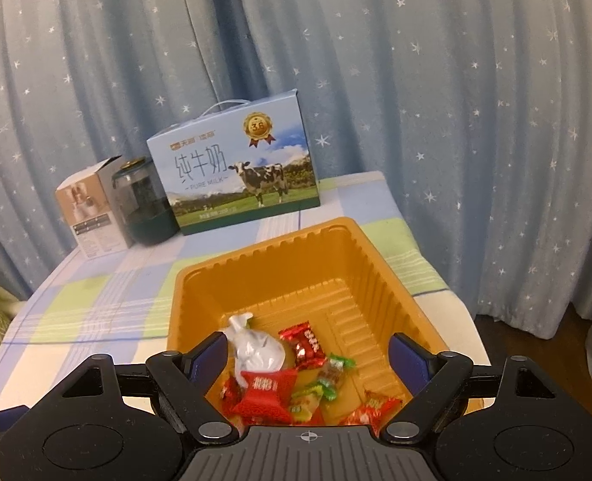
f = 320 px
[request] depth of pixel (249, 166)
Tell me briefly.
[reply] Roughly 54.6 cm.
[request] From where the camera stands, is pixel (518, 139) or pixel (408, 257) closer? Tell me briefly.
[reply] Pixel (408, 257) is closer.
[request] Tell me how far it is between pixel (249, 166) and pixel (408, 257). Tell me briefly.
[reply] Best guess: 30.9 cm.
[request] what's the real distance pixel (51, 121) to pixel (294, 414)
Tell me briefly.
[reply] That's roughly 98.4 cm.
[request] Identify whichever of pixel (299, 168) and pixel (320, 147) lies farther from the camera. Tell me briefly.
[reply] Pixel (320, 147) is further away.
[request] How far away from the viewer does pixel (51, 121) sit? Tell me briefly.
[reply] Roughly 68.8 cm from the viewpoint.
